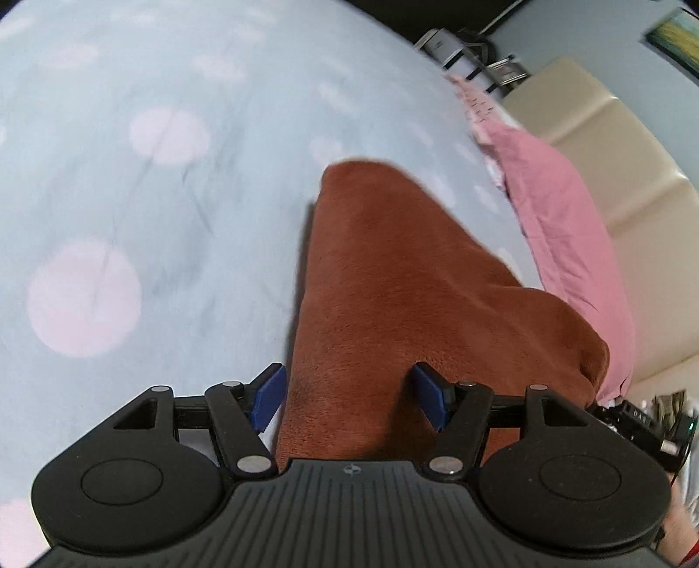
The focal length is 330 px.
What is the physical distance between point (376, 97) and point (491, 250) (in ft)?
0.930

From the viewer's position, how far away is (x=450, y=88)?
0.896 meters

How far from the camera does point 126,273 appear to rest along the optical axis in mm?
135

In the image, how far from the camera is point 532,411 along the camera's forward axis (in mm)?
76

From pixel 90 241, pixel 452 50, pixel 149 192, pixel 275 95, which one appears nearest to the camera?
pixel 90 241

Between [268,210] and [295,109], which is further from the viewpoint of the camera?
[295,109]

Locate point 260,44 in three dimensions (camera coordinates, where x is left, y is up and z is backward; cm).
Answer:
(11.7, 31.8, -31.7)

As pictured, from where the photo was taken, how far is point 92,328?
0.372ft

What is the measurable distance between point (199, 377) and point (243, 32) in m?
0.426

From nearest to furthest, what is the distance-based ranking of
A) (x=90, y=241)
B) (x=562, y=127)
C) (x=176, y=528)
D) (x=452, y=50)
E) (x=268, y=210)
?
(x=176, y=528)
(x=90, y=241)
(x=268, y=210)
(x=562, y=127)
(x=452, y=50)

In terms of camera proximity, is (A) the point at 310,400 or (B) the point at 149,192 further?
(B) the point at 149,192

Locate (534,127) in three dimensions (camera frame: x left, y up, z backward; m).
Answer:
(-0.778, 0.699, -1.097)

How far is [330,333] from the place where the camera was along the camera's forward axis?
146 mm

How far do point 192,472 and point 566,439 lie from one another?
86 millimetres

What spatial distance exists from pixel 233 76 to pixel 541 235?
2.100 feet

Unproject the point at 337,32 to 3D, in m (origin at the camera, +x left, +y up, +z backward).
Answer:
(0.029, 0.547, -0.527)

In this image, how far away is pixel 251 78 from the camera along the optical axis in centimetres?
26.9

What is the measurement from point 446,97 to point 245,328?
0.880 m

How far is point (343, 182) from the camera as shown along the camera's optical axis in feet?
0.681

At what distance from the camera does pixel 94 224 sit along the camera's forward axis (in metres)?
0.130

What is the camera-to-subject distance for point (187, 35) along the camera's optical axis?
242 mm

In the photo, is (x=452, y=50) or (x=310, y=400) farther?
(x=452, y=50)

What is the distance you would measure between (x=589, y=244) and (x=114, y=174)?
791mm
